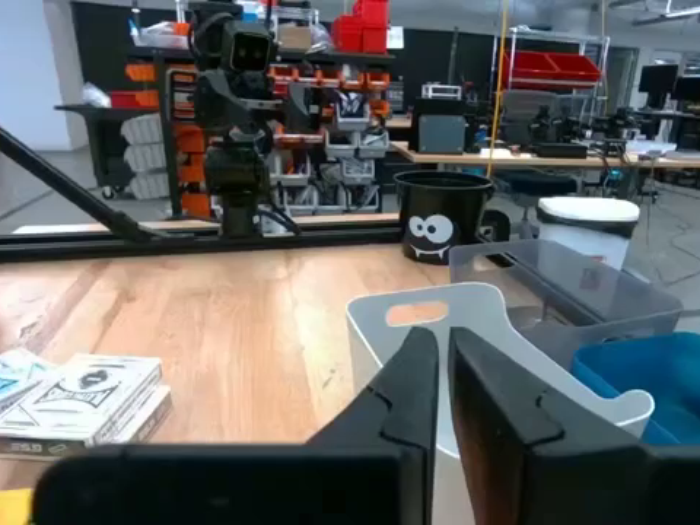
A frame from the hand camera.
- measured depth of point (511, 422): 2.4in
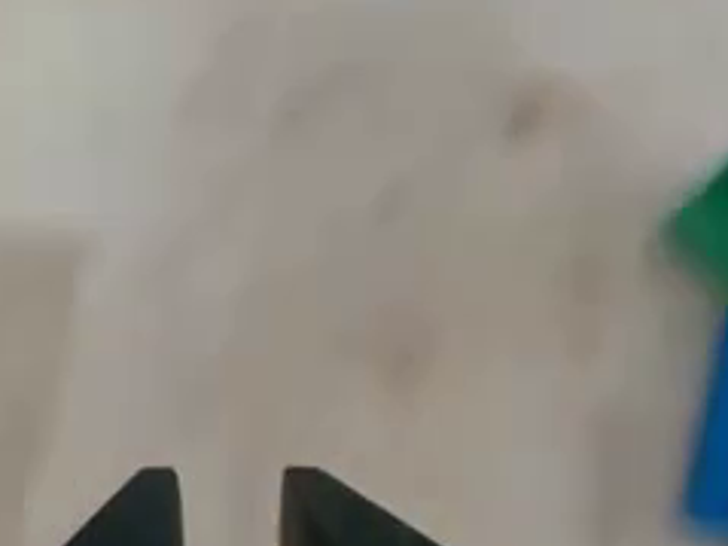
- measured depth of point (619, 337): 11.2in
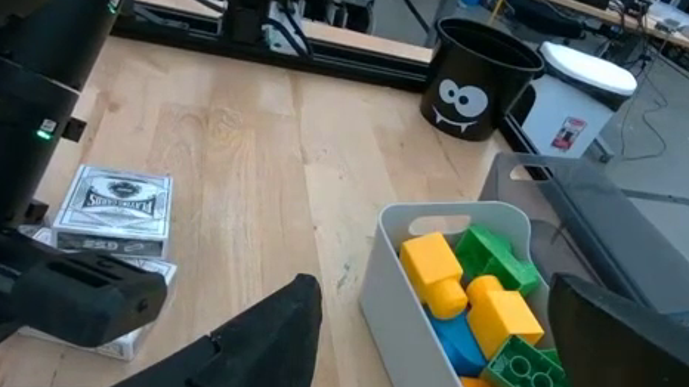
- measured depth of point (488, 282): 13.2in
